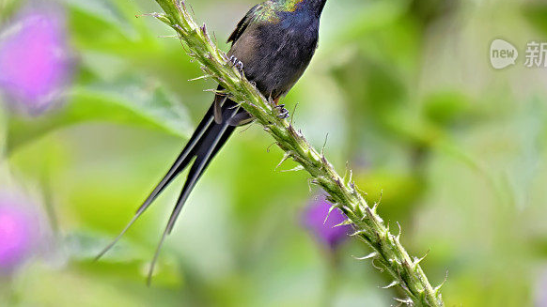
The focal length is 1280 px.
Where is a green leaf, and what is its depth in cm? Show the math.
Pixel: (109, 109)
Endpoints: (11, 120), (180, 103)
Apparent size = √((180 − 11)² + (120 − 103)²) = 170 px
Real size ≈ 5.3 cm
Depth = focal length × real size ÷ apparent size = 1280 × 5.3 ÷ 170 = 39.9 cm
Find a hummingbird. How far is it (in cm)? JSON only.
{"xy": [263, 56], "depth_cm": 32.0}
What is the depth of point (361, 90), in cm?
52.3
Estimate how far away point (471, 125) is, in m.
0.536
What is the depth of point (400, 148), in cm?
54.7
